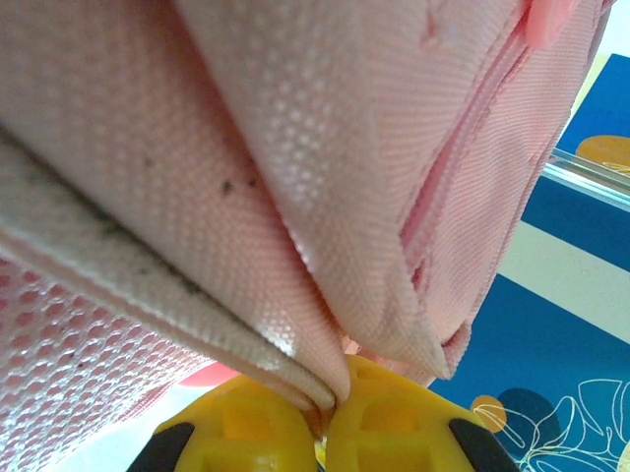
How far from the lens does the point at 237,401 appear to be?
7.1cm

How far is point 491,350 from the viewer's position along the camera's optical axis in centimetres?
69.2

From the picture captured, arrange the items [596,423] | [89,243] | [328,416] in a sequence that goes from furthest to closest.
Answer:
1. [596,423]
2. [328,416]
3. [89,243]

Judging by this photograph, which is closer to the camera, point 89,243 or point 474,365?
point 89,243

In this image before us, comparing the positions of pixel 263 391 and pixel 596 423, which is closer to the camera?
pixel 263 391

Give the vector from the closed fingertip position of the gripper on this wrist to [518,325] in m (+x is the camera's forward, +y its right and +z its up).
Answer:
(0.597, 0.362, -0.131)

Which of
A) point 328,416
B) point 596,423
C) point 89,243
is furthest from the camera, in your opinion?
point 596,423

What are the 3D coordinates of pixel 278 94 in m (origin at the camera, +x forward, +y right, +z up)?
(0.047, -0.005, 0.017)

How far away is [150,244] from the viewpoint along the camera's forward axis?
5.0 cm

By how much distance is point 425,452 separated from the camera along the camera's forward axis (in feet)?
0.19

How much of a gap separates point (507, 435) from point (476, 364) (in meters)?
0.12

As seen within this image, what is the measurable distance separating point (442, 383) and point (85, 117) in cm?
76.1

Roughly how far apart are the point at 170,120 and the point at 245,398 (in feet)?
0.17

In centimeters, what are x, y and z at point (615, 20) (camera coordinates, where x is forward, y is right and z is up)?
(44.4, 34.6, 24.7)

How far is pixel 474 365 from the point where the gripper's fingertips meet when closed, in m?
0.69

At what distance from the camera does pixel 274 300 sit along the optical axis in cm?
6.2

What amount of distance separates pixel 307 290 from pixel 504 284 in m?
0.74

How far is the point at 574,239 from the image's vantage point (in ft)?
2.30

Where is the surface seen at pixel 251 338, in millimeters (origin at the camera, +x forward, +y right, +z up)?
(62, -10, -17)

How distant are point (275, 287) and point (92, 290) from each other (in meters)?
0.03

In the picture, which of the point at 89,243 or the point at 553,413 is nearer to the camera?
the point at 89,243

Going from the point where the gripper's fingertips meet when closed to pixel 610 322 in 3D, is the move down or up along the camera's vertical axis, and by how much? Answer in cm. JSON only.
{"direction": "down", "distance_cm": 11.7}

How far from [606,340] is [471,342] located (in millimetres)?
218

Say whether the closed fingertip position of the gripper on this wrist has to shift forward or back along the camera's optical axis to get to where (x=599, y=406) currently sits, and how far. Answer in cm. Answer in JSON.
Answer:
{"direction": "forward", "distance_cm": 53.8}

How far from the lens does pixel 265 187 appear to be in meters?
0.06

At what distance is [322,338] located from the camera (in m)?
0.07

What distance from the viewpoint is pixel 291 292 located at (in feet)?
0.21
